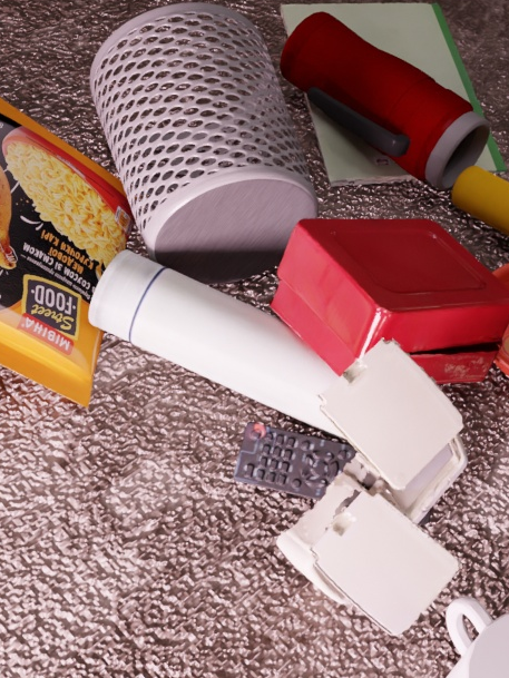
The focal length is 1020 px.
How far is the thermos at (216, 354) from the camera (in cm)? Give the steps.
Edges: (97, 283), (328, 389)
True size parallel to the image plane ≈ 19.6 cm
Size in the image = √((328 − 97)² + (389 − 283)²) = 254 px
Depth = focal length × true size / size in the image = 1020 × 19.6 / 254 = 78.7 cm
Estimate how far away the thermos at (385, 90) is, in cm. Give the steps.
Edges: (288, 36), (477, 161)
True size parallel to the image plane ≈ 21.2 cm
Size in the image = √((477 − 288)² + (161 − 36)²) = 227 px
Depth = focal length × true size / size in the image = 1020 × 21.2 / 227 = 95.3 cm
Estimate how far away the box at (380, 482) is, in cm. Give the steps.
Edges: (408, 355), (336, 602)
True size parallel to the image plane ≈ 16.4 cm
Size in the image = √((408 − 336)² + (602 − 355)²) = 257 px
Depth = focal length × true size / size in the image = 1020 × 16.4 / 257 = 65.1 cm
